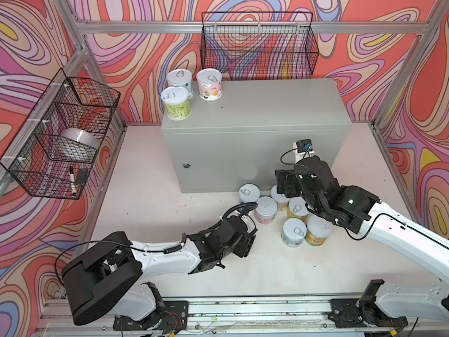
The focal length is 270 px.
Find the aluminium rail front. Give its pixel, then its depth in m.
(227, 316), 0.762 m
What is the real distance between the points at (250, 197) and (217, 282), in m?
0.285
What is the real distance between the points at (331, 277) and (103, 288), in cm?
66.5
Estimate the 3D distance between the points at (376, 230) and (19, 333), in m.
0.882
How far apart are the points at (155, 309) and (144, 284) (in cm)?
6.2
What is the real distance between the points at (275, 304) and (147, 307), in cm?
36.7
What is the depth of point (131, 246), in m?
0.479
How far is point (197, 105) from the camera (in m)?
0.837
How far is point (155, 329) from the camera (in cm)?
72.3
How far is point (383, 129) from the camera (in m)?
1.262
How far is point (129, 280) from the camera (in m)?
0.431
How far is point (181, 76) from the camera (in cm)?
79.1
